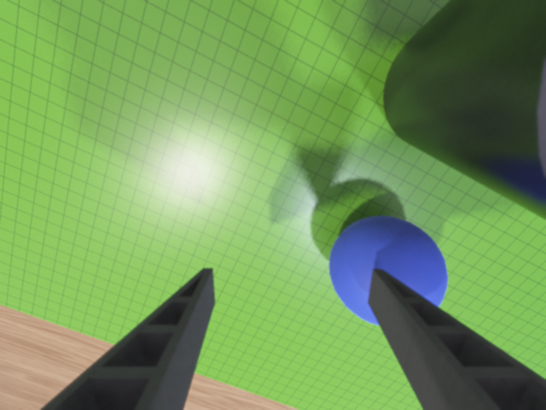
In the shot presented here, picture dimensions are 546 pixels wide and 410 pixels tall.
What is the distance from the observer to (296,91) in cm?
12.8

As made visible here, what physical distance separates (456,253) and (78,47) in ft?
0.816

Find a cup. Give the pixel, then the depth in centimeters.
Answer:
(478, 95), 5.4 centimeters

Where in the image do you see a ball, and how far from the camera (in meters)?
[388, 254], 0.106 meters

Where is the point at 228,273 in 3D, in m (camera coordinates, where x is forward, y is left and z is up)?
(0.168, 0.031, -0.048)

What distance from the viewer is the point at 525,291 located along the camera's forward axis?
0.166 metres

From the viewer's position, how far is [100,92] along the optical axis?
0.429 feet

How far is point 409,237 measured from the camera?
0.110 m

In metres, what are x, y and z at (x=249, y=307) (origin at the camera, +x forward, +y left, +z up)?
(0.178, 0.017, -0.076)

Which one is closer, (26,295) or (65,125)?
(65,125)

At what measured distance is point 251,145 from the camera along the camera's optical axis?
138 mm

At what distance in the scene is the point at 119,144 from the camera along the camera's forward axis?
140 mm

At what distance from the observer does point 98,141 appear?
14.0cm

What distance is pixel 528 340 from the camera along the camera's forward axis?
0.593 feet

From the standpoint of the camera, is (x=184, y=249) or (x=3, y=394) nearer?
(x=184, y=249)

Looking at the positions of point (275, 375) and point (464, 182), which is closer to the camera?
point (464, 182)

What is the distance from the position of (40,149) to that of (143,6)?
0.332ft

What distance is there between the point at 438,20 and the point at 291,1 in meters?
0.068

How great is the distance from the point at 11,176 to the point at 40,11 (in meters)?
0.095
